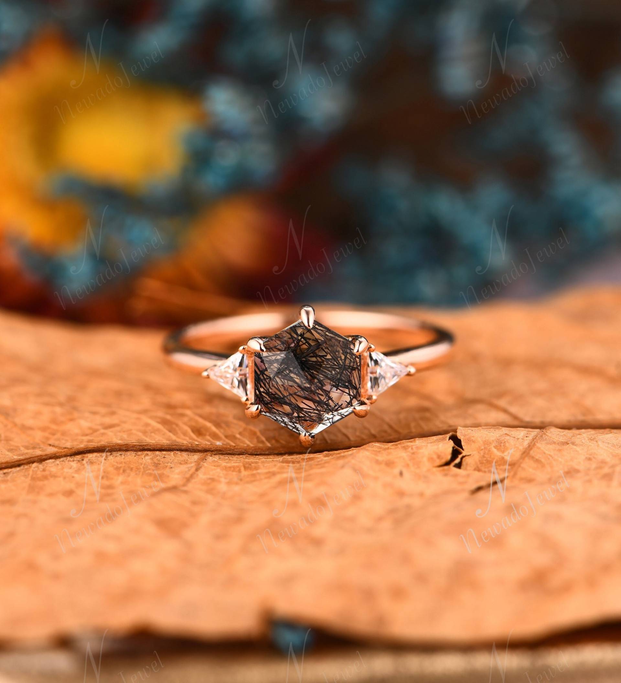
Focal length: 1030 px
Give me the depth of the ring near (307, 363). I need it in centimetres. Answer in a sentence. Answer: The z-distance from the camera to the ring near (307, 363) is 6.4 cm.
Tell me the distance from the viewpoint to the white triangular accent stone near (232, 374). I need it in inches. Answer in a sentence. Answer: The estimated depth of the white triangular accent stone near (232, 374) from the camera is 2.6 in.
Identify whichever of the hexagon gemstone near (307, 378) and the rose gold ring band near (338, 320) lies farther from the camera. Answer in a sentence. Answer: Of the hexagon gemstone near (307, 378) and the rose gold ring band near (338, 320), the more remote from the camera is the rose gold ring band.
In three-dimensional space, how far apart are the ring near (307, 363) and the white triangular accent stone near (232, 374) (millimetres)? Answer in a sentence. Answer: Measured in 3D, the distance from the ring near (307, 363) to the white triangular accent stone near (232, 374) is 5 mm.
